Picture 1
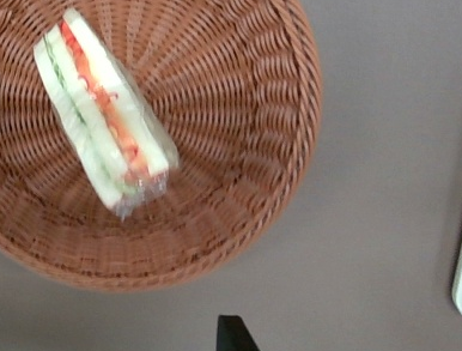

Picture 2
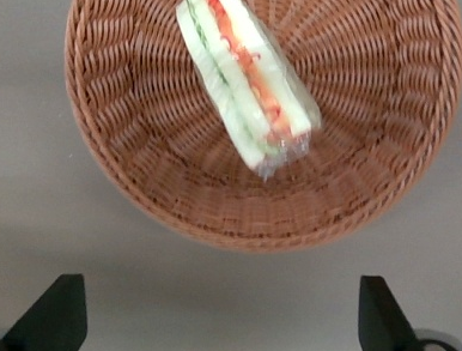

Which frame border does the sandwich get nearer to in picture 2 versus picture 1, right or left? right
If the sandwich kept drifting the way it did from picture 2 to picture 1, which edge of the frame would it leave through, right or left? left
